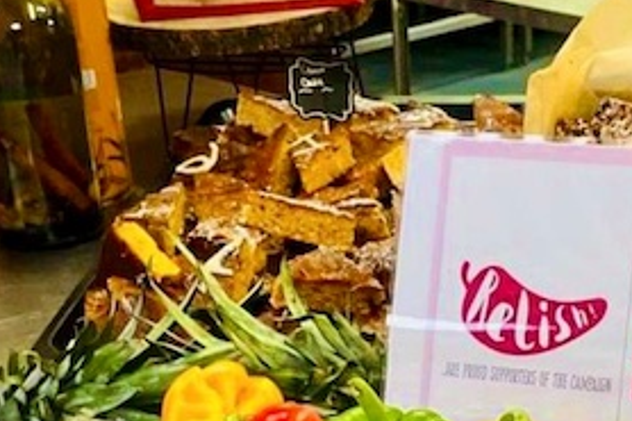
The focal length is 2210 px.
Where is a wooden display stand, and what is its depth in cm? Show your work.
Location: (233, 42)
Opposite edges: (112, 44), (367, 19)
Span in the image = sqrt((367 - 112)^2 + (44 - 19)^2) = 256 px
Physical span ≈ 21.0 cm
Depth = focal length * physical span / span in the image = 2210 * 21.0 / 256 = 181.3 cm
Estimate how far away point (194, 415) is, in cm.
127.5
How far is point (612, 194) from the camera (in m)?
1.247
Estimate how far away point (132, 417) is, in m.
1.361
